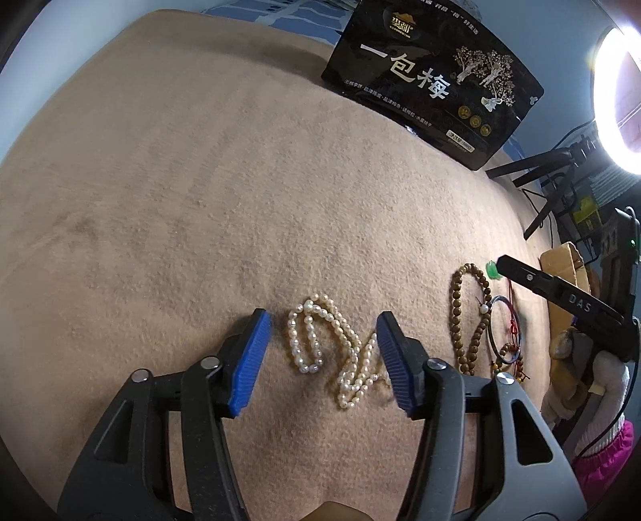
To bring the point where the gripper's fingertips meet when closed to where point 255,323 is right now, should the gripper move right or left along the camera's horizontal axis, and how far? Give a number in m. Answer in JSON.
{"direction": "left", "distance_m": 0.028}

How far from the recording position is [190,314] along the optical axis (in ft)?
0.345

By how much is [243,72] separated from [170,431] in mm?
277

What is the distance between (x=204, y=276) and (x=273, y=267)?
1.47 inches

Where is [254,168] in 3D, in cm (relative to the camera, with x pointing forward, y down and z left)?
(14.8, -5.4, 4.2)

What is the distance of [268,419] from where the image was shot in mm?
100

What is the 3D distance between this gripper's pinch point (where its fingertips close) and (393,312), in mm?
49

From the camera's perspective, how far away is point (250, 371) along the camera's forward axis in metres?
0.083

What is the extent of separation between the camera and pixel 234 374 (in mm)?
70

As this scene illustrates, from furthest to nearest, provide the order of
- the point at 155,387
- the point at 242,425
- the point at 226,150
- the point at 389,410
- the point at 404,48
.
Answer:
the point at 404,48 > the point at 226,150 > the point at 389,410 > the point at 242,425 > the point at 155,387

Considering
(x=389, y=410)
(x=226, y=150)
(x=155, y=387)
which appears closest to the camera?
(x=155, y=387)

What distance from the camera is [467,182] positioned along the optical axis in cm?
25.4

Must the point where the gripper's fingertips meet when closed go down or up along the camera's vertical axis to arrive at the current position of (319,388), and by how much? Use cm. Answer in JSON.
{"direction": "down", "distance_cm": 3.6}

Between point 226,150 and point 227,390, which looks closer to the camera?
point 227,390

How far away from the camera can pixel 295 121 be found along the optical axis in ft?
0.583

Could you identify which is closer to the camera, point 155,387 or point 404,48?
point 155,387

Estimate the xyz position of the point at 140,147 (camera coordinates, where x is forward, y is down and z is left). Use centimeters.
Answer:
(12.0, -7.0, 12.0)

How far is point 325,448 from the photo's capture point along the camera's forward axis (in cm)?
10.2

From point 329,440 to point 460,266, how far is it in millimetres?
171

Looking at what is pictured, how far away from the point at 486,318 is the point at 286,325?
0.173 meters

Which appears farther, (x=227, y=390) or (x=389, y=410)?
(x=389, y=410)

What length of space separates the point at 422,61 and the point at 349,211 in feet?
0.632

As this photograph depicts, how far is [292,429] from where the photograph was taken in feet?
0.332

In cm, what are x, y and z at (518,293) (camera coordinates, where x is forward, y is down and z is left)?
(22.1, 4.9, -23.4)

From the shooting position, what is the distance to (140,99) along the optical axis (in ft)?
0.426

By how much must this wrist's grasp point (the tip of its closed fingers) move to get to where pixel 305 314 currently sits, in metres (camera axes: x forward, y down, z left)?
(-0.003, -0.002, 0.008)

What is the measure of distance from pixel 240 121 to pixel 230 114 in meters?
0.011
